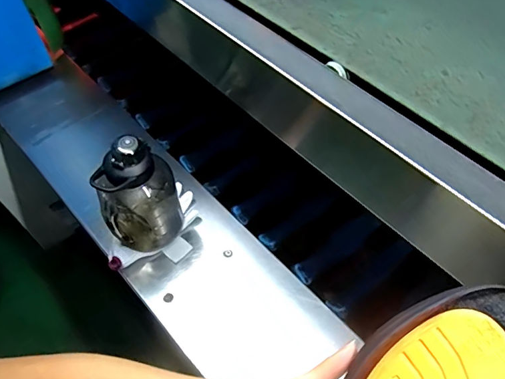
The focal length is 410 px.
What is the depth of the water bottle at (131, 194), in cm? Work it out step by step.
Edges: (118, 137), (160, 251)
True span: about 20.9 cm
Span in the image = sqrt((160 - 118)^2 + (251 - 137)^2) = 121 px
Depth = focal length * true span / span in the image = 410 * 20.9 / 121 = 70.8 cm
